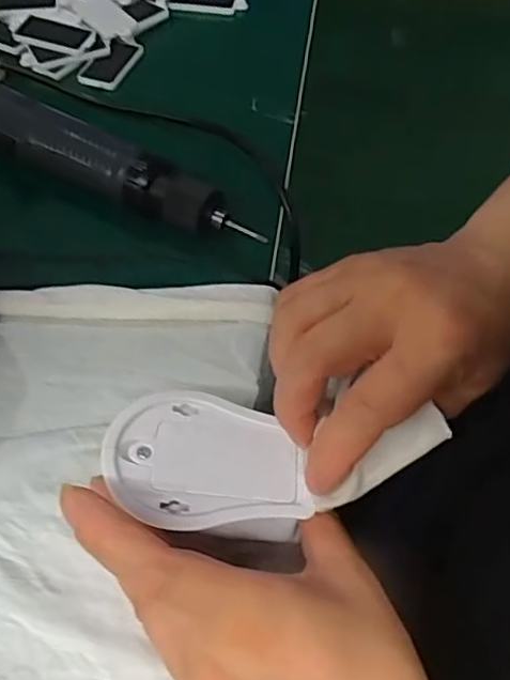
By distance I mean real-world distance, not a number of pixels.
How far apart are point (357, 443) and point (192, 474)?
7.2 centimetres

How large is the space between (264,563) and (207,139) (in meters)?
0.316

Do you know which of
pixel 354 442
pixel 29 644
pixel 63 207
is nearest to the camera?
pixel 354 442

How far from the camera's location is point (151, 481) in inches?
9.68

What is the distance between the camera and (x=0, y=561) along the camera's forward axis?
0.272m

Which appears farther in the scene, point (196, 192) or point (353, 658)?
point (196, 192)

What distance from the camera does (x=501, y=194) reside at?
290mm

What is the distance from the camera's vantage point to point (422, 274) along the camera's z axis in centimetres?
24.0

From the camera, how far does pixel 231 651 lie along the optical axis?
0.663ft

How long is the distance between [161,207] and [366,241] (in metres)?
1.564

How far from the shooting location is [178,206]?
1.271ft

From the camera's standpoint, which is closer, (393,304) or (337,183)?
(393,304)

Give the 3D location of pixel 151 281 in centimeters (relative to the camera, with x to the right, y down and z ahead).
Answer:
(-6.6, -3.7, 39.1)

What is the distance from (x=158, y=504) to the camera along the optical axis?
0.240 meters

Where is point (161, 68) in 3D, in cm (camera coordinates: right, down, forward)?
(-7.6, -22.1, 51.4)

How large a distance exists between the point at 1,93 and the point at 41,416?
9.21 inches

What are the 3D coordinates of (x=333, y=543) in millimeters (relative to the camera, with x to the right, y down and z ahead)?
(32, 84, 247)

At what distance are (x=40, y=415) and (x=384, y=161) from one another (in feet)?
5.243

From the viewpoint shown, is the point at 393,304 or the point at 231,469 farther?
the point at 231,469

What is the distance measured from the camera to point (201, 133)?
46.1 cm

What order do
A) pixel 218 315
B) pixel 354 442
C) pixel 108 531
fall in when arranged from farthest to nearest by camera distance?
pixel 218 315 → pixel 354 442 → pixel 108 531

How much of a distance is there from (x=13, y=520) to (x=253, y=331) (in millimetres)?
161

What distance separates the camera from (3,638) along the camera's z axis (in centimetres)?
25.4
